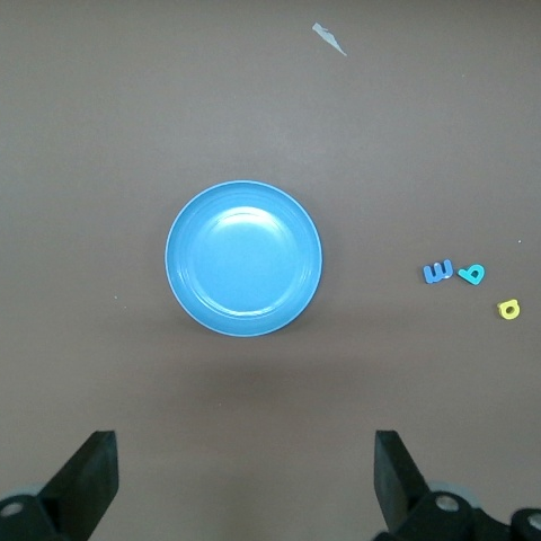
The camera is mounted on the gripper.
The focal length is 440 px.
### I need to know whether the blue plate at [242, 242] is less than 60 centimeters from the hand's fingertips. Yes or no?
Yes.

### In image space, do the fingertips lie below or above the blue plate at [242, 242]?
Below.

